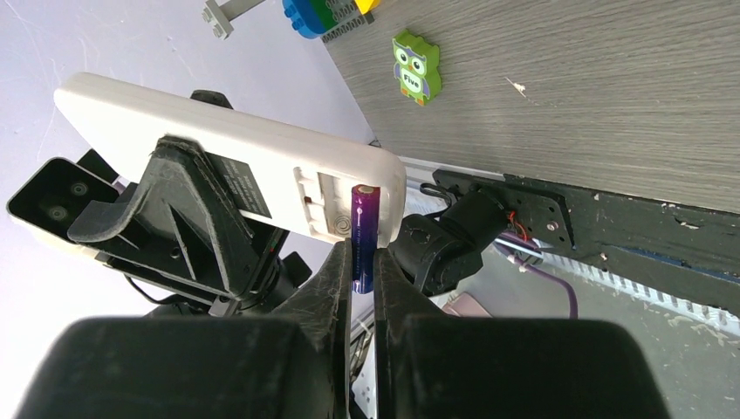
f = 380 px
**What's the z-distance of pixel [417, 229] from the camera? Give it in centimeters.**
Roughly 40.0cm

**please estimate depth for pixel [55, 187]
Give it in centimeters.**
Roughly 21.7cm

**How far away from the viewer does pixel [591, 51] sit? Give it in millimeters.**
Roughly 246mm

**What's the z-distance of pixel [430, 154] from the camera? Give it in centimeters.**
Roughly 51.3cm

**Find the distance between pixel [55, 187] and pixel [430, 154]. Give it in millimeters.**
Roughly 401mm

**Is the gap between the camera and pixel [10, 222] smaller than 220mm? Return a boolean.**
False

